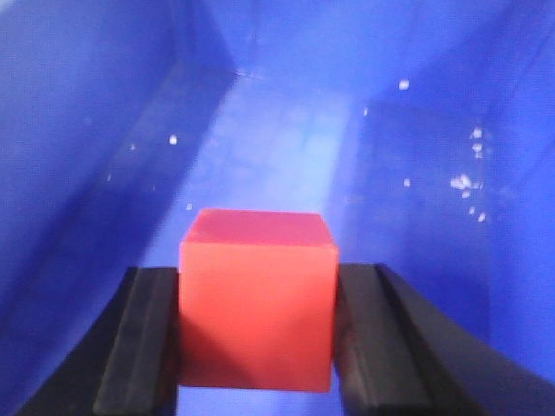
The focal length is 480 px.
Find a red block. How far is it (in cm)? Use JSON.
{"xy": [258, 271], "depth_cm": 10.0}
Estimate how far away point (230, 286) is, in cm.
10.1
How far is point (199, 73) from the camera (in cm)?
47.6
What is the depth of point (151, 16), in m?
0.413
